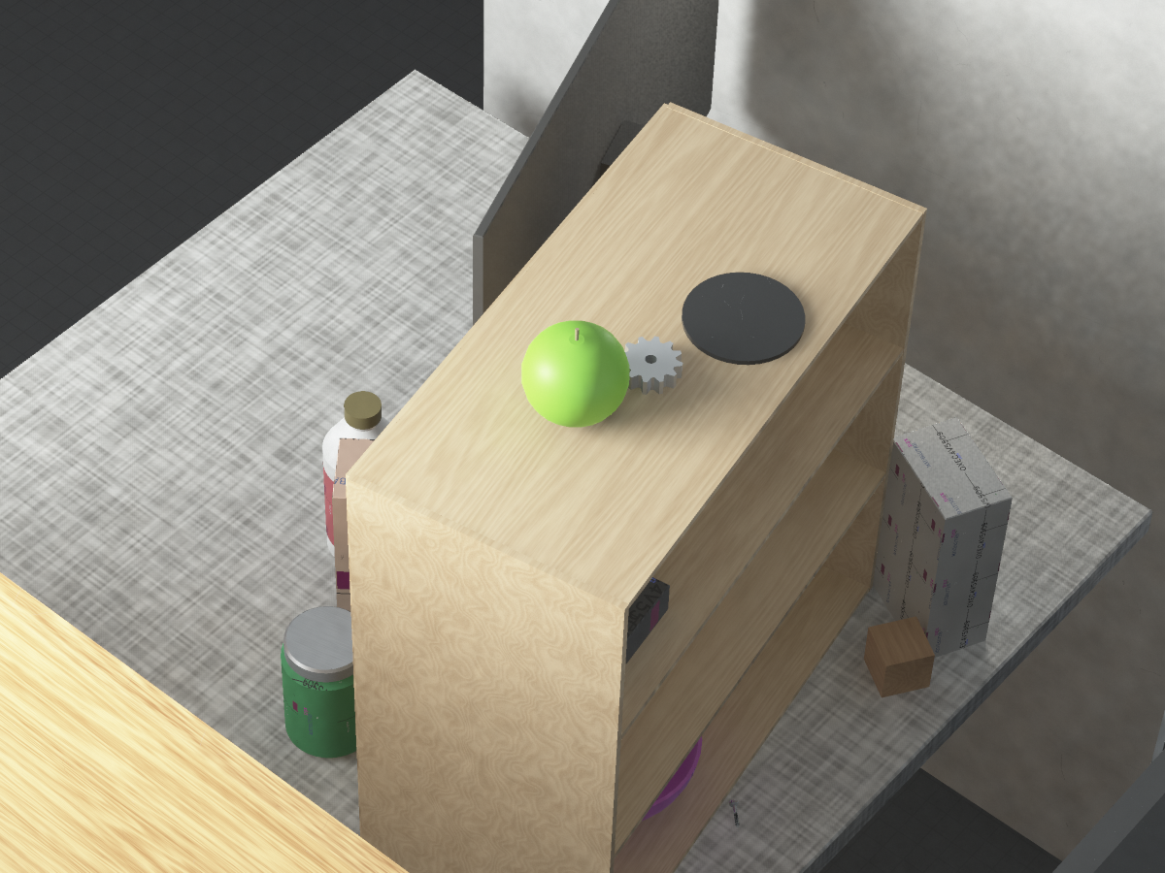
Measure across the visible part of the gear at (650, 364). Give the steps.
Physical span ≈ 3.6 cm
Opposite edges: (629, 366), (681, 363)
Span in pixels = √((681 − 629)² + (366 − 363)²) = 52 px
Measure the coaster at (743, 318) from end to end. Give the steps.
Physical span ≈ 8.6 cm
Opposite edges: (682, 318), (804, 318)
Span in pixels = 804 − 682 = 122 px
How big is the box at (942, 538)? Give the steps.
Physical span ≈ 18.4 cm
Opposite edges: (928, 641), (959, 421)
Span in pixels = √((959 − 928)² + (641 − 421)²) = 222 px
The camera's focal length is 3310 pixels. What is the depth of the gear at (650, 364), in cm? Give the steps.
Depth = focal length × physical span ÷ span in pixels = 3310 × 3.6 ÷ 52 = 229.2 cm
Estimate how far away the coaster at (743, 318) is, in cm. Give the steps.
Depth = focal length × physical span ÷ span in pixels = 3310 × 8.6 ÷ 122 = 233.3 cm
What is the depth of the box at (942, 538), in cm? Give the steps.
Depth = focal length × physical span ÷ span in pixels = 3310 × 18.4 ÷ 222 = 274.3 cm
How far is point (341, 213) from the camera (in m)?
3.02
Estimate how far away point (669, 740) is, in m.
2.45
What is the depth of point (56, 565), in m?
2.74
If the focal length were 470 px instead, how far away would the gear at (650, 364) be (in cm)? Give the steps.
Depth = focal length × physical span ÷ span in pixels = 470 × 3.6 ÷ 52 = 32.5 cm
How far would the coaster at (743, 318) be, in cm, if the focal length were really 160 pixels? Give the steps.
Depth = focal length × physical span ÷ span in pixels = 160 × 8.6 ÷ 122 = 11.3 cm
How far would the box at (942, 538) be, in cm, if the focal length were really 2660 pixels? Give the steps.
Depth = focal length × physical span ÷ span in pixels = 2660 × 18.4 ÷ 222 = 220.5 cm
